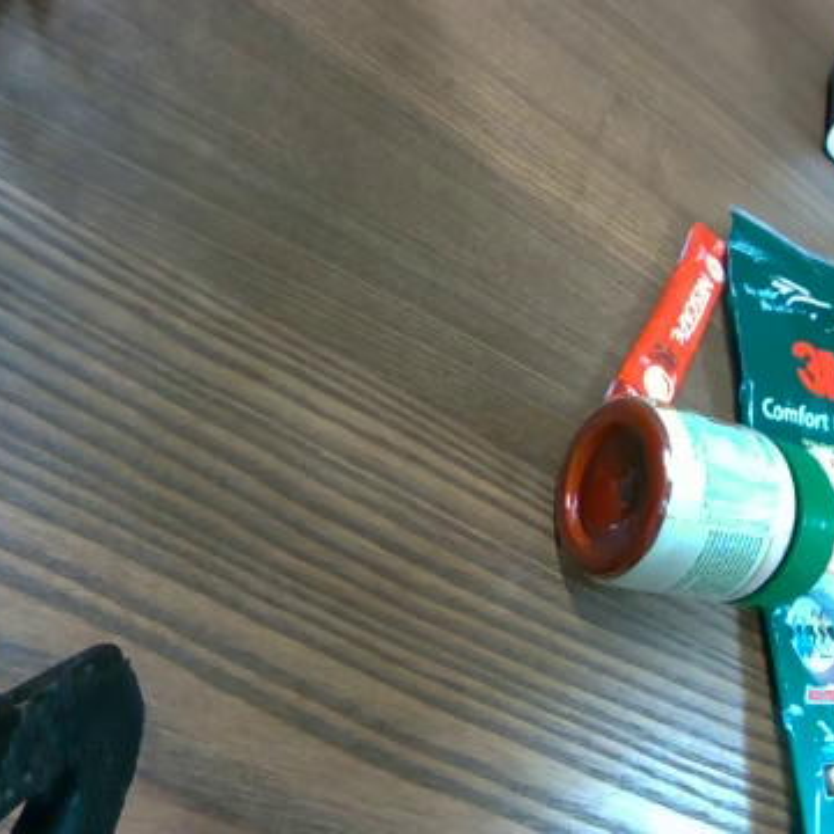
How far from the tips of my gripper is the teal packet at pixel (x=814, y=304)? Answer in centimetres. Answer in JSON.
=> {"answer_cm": 35.5}
